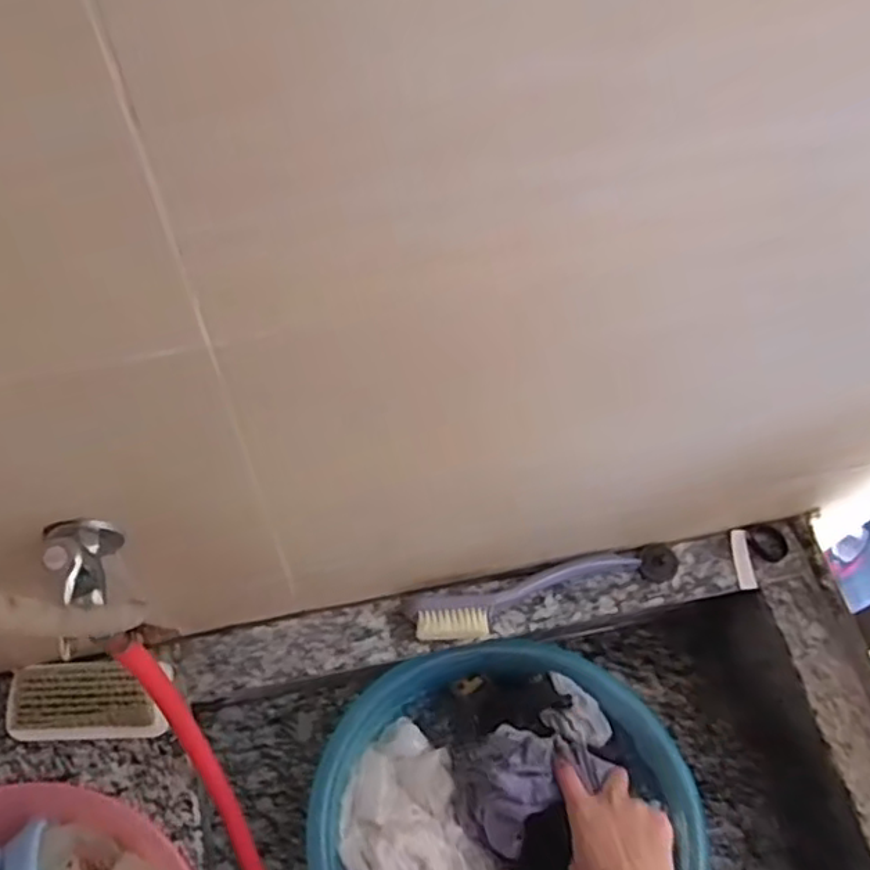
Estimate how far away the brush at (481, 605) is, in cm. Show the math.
Edge pixels: (408, 620), (641, 565)
True size across the view ~ 22.0 cm
Size in pixels = sqrt((641 - 408)**2 + (620 - 565)**2) = 239 px
Focal length ~ 770 px
Distance = focal length * true size / size in pixels = 770 * 22.0 / 239 = 70.9 cm
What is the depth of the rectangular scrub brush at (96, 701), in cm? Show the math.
Edge pixels: (5, 728), (166, 722)
True size across the view ~ 14.0 cm
Size in pixels = sqrt((166 - 5)**2 + (728 - 722)**2) = 161 px
Distance = focal length * true size / size in pixels = 770 * 14.0 / 161 = 67.0 cm
